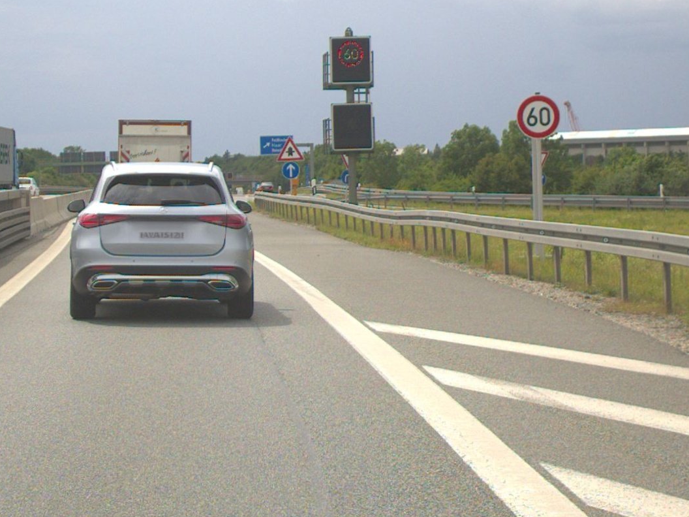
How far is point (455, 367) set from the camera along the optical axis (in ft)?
59.1

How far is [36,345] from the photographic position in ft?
65.3

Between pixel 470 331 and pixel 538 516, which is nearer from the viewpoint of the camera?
pixel 538 516

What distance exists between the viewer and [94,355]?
19.0 meters

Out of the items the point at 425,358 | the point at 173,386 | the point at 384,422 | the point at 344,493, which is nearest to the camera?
the point at 344,493

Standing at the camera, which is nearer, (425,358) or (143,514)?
(143,514)

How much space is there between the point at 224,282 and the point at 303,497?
10.9 m

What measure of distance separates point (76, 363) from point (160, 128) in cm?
4844

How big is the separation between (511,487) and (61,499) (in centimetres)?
220

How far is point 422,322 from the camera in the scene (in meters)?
23.5

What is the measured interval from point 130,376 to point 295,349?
2936 mm

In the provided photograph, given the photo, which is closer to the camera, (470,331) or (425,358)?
(425,358)

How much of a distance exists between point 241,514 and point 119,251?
455 inches

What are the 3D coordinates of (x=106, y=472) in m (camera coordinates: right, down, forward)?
(-1.22, 1.09, 11.46)

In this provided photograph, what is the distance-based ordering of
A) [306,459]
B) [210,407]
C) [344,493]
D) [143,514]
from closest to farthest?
[143,514]
[344,493]
[306,459]
[210,407]

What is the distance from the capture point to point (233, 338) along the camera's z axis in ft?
69.1

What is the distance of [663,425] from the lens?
13870 millimetres

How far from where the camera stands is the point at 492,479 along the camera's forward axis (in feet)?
37.0

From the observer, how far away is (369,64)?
76.3 m

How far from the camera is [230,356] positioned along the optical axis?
19.1 meters

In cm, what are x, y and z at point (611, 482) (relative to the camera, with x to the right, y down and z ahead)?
(134, 112, 1135)

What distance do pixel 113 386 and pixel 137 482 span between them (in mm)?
5324

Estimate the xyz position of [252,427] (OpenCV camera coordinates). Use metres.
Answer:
(-0.56, 1.02, 13.64)
